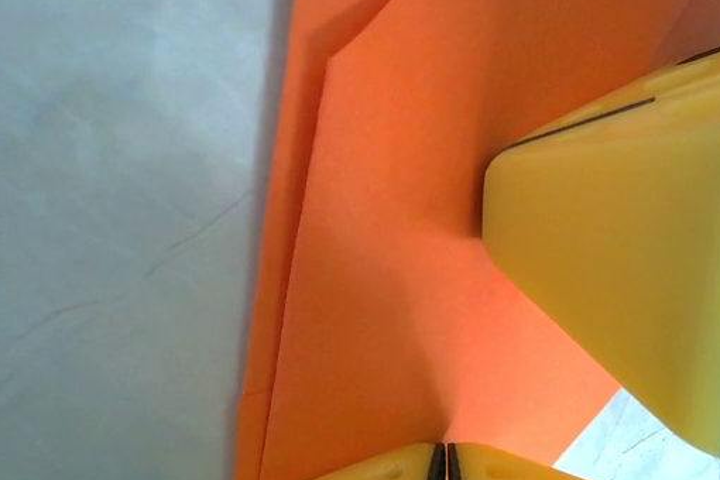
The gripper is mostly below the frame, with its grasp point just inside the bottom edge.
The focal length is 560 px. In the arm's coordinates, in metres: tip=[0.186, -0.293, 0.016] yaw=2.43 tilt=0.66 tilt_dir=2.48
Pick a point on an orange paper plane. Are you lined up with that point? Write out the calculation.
Orange paper plane: at (405, 202)
Spot straight below the gripper: (434, 462)
Error right in the picture ≈ -0.004 m
Error up in the picture ≈ 0.048 m
Picture right, in the arm's axes = (cos(yaw), sin(yaw)) = (cos(2.43), sin(2.43)) = (-0.757, 0.653)
Picture up, in the arm's axes = (-sin(yaw), cos(yaw)) = (-0.653, -0.757)
Move = error right × picture right + error up × picture up = -0.004 × (-0.757, 0.653) + 0.048 × (-0.653, -0.757) = (-0.028, -0.039) m
Goal = tip + move = (0.186, -0.293) + (-0.028, -0.039) = (0.158, -0.332) m
Length of the move = √((-0.028)² + (-0.039)²) = 0.048 m
Lined up (within 0.02 m)? 0.048 ≥ 0.02, so no
